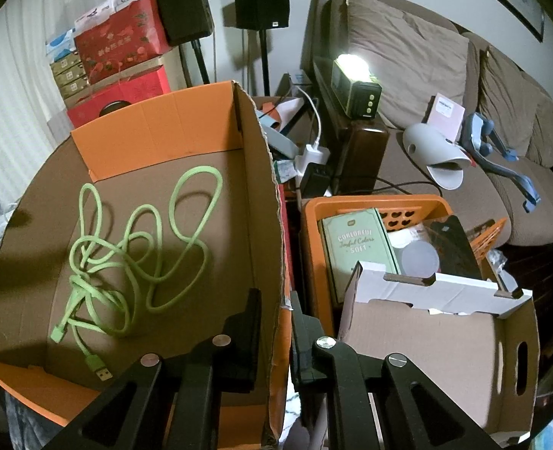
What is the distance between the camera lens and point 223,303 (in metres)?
0.17

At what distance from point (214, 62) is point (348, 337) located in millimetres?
1098

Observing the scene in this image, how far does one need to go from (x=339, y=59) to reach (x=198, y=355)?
53.0cm

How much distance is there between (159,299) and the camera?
171mm

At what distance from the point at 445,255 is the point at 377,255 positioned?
0.11 metres

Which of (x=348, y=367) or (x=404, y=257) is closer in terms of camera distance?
(x=348, y=367)

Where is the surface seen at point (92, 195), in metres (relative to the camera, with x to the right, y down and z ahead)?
(-0.255, -0.044, 0.252)

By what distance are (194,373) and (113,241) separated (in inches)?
8.33

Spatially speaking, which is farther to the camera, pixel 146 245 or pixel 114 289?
pixel 146 245

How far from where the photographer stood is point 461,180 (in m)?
0.51

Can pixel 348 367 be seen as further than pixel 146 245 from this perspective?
No

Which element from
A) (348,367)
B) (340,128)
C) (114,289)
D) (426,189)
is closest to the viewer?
(348,367)

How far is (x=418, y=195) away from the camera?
32.0 cm

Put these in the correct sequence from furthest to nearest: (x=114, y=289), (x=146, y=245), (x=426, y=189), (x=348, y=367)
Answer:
(x=426, y=189) > (x=146, y=245) > (x=114, y=289) > (x=348, y=367)

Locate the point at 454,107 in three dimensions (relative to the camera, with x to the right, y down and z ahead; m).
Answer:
(0.595, -0.401, 0.544)

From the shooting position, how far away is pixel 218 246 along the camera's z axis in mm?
200

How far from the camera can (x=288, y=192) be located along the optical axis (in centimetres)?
49.1

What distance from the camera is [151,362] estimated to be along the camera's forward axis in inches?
2.37

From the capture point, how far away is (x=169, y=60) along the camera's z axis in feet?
1.80

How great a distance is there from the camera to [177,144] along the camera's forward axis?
266 mm

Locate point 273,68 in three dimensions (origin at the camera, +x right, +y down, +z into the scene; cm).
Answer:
(-1.2, -70.4, 88.6)

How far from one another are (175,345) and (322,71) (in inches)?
29.46

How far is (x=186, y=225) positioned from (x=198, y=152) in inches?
4.56
